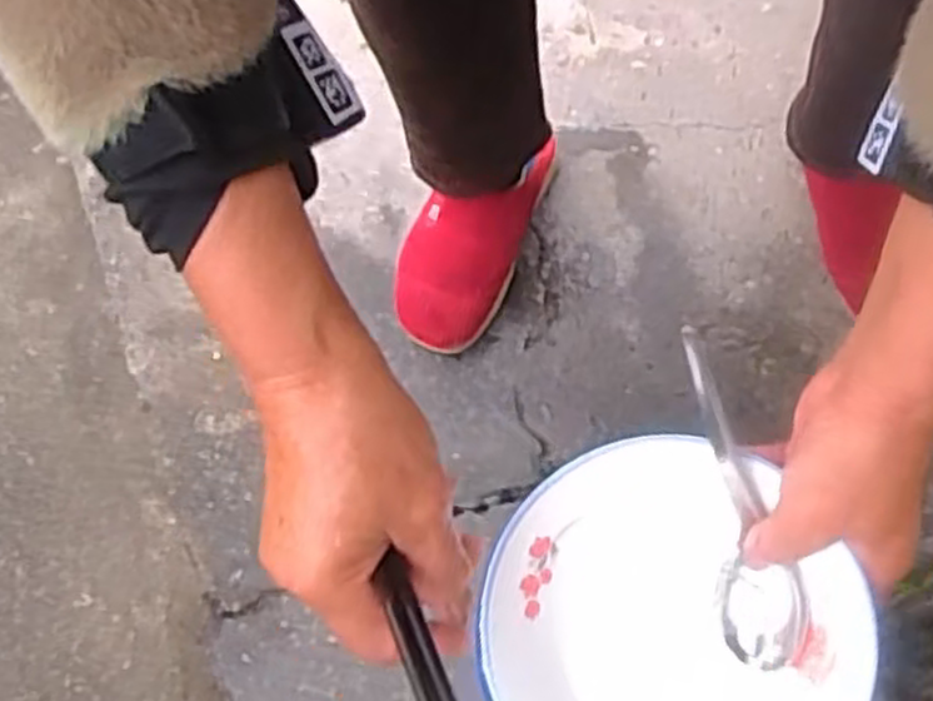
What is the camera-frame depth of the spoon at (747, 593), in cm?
43.4
